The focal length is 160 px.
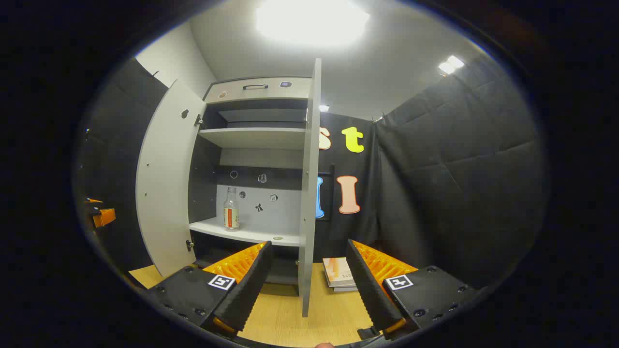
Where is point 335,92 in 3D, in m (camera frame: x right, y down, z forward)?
(0.354, -1.334, 1.784)

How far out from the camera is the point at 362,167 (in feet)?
3.858

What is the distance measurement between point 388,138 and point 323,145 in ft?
1.794

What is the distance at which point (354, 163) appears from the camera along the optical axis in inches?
45.82

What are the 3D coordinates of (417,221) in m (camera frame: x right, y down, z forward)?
(0.653, 0.300, 0.729)

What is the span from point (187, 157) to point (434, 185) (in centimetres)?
121.0

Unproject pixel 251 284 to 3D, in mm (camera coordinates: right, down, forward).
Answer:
(-40, 83, 76)

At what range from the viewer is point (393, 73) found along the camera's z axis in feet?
4.055

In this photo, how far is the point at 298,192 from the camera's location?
813mm

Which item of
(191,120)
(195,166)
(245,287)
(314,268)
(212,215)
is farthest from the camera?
(314,268)

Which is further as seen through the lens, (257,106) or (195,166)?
(257,106)

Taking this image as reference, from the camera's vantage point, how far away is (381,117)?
3.995 feet

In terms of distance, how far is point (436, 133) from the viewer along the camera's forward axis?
25.12 inches

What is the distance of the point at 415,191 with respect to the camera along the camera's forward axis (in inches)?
31.32

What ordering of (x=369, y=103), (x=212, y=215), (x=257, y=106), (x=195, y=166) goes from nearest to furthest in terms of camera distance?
(x=195, y=166) < (x=257, y=106) < (x=212, y=215) < (x=369, y=103)

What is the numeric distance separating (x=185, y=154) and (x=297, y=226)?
2.071 feet

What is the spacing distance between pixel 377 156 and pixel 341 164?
1.179ft

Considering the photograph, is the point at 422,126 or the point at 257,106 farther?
the point at 422,126

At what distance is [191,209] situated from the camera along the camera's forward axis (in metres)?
0.514

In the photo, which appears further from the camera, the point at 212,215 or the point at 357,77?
the point at 357,77

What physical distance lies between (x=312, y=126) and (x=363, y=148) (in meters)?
1.055

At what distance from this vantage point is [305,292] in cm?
24.6

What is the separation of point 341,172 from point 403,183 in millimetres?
458
